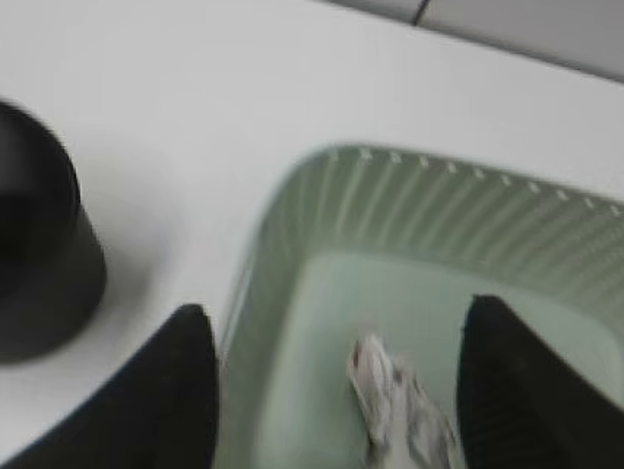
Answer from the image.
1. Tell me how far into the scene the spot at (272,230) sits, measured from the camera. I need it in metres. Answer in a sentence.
Seen from the camera, the spot at (272,230) lies at a depth of 0.269 m.
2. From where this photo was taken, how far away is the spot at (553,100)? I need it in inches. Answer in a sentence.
The spot at (553,100) is at a depth of 14.8 in.
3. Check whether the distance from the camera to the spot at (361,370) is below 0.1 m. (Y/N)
N
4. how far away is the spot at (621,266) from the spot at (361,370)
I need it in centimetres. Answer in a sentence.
The straight-line distance between the spot at (361,370) and the spot at (621,266) is 12.0 cm.
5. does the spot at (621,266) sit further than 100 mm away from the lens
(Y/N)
Y
